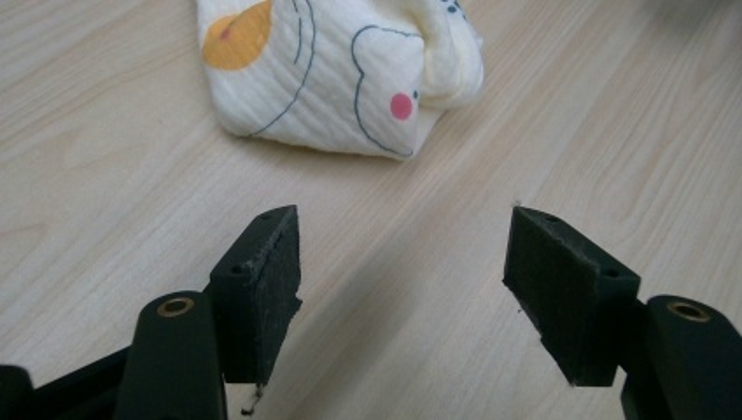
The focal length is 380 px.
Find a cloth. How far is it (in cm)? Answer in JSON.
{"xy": [338, 74], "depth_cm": 12.6}
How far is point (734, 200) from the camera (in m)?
0.181
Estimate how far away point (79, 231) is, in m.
0.130
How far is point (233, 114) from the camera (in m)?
0.139
